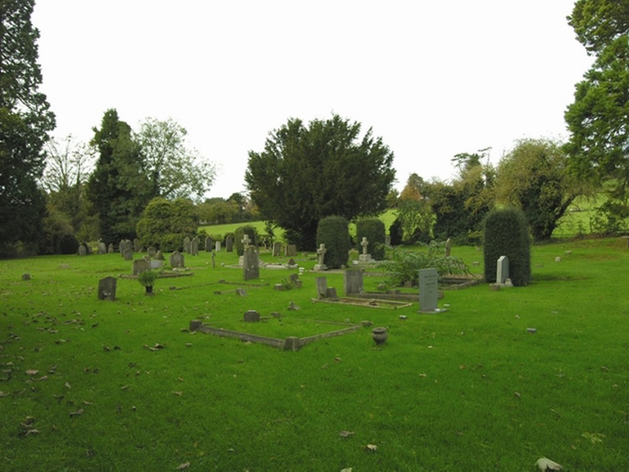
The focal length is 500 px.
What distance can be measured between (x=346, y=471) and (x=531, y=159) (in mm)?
33205

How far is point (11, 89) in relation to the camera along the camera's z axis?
45.9ft

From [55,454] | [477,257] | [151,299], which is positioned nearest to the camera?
[55,454]

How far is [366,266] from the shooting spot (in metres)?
26.9

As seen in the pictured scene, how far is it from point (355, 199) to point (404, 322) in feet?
90.8

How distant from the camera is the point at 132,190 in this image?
51.8 meters

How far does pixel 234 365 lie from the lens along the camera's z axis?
7.67 metres

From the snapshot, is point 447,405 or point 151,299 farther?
point 151,299

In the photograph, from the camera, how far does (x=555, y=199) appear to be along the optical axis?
110 feet

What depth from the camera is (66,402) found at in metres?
6.23

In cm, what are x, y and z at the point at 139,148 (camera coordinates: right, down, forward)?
(-1849, -916, 5233)

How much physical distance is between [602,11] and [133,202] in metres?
43.1

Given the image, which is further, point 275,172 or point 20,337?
point 275,172

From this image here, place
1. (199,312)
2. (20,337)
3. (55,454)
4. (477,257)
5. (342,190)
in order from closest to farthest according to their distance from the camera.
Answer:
1. (55,454)
2. (20,337)
3. (199,312)
4. (477,257)
5. (342,190)

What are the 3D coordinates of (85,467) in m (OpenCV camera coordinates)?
(-2.13, 2.15, 4.62)

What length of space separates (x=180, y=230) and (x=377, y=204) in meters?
17.5

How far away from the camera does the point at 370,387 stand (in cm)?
647

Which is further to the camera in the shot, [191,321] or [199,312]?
[199,312]

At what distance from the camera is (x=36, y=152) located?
29654 mm

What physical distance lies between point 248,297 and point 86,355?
7.22 m

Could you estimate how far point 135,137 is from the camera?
174 ft

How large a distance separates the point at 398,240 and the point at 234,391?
128 feet

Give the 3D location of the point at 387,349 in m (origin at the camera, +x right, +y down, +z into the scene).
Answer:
(1.22, 1.90, 8.34)
